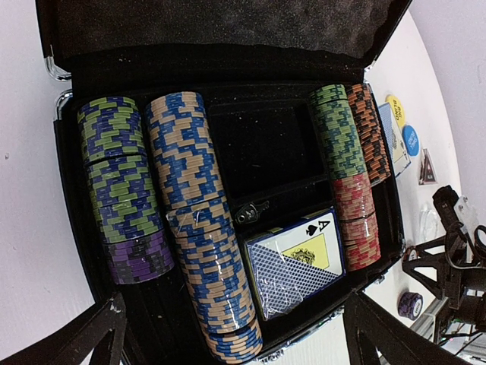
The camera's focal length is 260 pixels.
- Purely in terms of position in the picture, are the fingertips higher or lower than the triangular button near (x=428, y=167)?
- lower
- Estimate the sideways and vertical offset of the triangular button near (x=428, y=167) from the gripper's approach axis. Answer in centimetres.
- 32.7 centimetres to the right; 4.8 centimetres down
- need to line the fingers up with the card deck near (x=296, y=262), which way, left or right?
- right
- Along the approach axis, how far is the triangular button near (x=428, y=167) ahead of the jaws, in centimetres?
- ~26.8 centimetres
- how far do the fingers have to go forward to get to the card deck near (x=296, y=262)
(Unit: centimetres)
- ~8.4 centimetres
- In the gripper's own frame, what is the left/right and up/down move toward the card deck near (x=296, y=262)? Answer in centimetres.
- 4.8 centimetres to the right; 5.5 centimetres down
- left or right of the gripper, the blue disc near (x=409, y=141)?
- right
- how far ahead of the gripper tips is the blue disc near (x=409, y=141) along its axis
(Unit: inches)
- ~10.5 inches
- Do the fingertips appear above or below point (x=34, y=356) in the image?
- above
